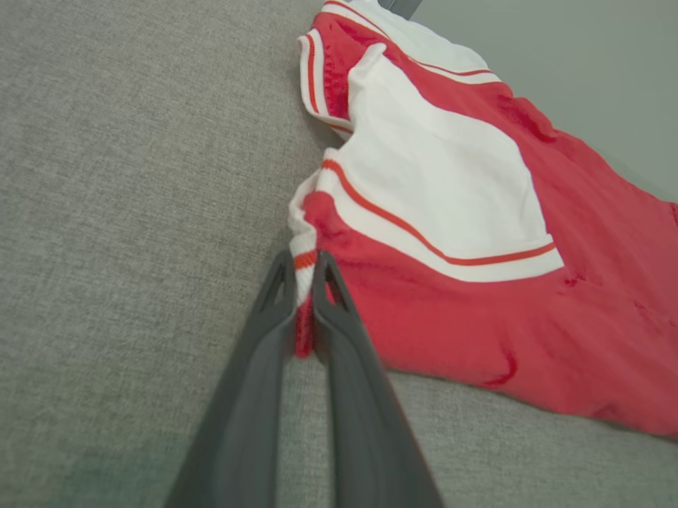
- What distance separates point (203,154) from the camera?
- 5.2 inches
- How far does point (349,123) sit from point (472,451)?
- 6.0 inches
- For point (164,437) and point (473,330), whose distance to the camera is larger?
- Point (473,330)
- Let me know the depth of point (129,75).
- 5.2 inches
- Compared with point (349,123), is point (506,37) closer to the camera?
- No
